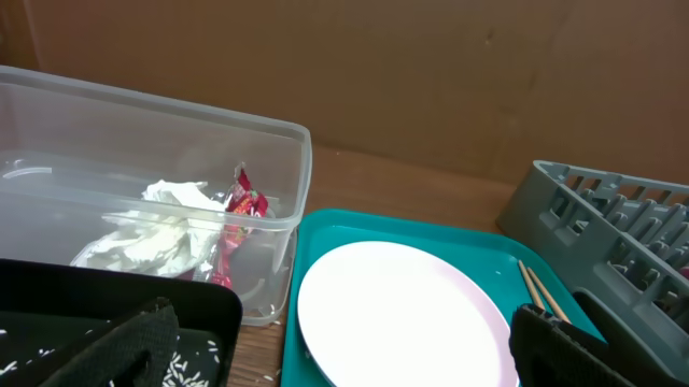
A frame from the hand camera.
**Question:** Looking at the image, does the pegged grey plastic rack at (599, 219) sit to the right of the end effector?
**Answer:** Yes.

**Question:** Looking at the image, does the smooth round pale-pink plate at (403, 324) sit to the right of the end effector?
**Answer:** Yes.

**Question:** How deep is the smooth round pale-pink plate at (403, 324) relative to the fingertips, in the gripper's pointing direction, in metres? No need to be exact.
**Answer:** Something like 0.15 m.

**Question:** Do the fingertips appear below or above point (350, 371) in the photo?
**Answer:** The fingertips appear above point (350, 371) in the photo.

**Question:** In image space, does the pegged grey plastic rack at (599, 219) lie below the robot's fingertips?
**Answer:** No.

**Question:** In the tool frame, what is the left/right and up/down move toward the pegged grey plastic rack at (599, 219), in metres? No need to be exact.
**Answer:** It's 0.27 m to the right and 0.11 m down in the gripper's frame.

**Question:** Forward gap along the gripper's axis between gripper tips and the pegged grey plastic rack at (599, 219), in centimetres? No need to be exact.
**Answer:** 25 cm from the fingertips.

